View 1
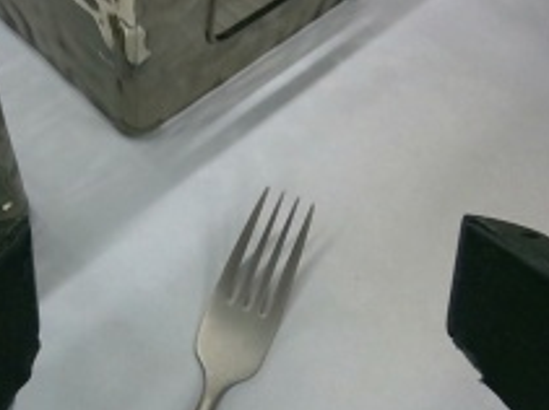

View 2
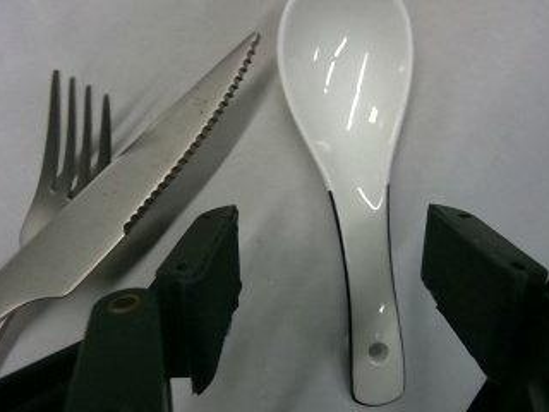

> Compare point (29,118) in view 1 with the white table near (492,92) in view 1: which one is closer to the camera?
Point (29,118) in view 1
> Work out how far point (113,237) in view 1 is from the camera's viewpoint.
About 19 centimetres
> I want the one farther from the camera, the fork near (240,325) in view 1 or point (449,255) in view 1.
Point (449,255) in view 1
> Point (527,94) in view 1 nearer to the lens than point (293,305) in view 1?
No
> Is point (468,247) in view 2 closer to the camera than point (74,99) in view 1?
Yes
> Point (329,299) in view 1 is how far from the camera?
About 20 centimetres
